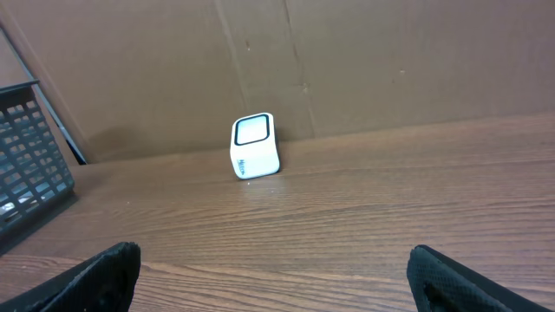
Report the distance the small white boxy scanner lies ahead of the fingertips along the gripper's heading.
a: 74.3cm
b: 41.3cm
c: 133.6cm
b
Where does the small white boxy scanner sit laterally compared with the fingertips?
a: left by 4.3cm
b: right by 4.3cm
a
